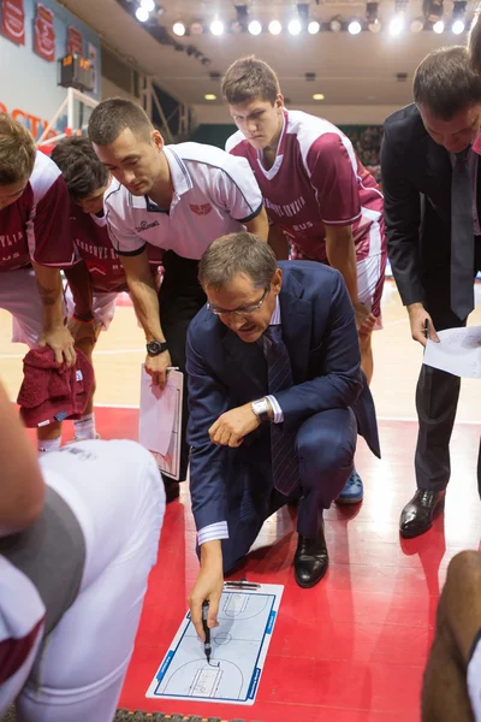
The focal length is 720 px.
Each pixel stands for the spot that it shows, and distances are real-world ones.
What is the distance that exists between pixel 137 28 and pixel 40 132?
3.23 meters

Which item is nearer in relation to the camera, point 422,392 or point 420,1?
point 422,392

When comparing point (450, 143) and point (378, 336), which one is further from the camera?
point (378, 336)

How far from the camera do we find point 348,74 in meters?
15.6

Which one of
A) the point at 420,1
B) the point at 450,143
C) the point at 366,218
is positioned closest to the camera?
the point at 450,143

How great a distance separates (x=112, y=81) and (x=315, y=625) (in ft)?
47.3

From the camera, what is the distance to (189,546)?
8.18 feet

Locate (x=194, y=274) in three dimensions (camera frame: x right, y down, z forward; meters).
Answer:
(-0.18, -0.34, 2.84)

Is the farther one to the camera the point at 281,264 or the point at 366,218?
the point at 366,218

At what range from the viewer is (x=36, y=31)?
10.7 meters

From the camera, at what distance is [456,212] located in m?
2.24

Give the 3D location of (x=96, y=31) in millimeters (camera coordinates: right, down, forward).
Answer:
(-2602, -5954, 12992)

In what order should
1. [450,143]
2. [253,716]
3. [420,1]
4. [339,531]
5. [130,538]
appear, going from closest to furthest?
[130,538], [253,716], [450,143], [339,531], [420,1]

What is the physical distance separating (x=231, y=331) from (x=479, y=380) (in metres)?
3.12

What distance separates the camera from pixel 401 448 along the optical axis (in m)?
3.42

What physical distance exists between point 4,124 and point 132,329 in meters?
5.15

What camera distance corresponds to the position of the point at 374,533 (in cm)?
256

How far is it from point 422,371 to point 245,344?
83 cm

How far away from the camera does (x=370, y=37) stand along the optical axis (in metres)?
13.1

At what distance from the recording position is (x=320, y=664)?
1.80 m

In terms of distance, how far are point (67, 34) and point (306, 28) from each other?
3.90 m

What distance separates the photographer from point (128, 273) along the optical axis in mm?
2822

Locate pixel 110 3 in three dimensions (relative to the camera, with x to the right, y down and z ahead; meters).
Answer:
(-2.09, -5.73, 11.50)
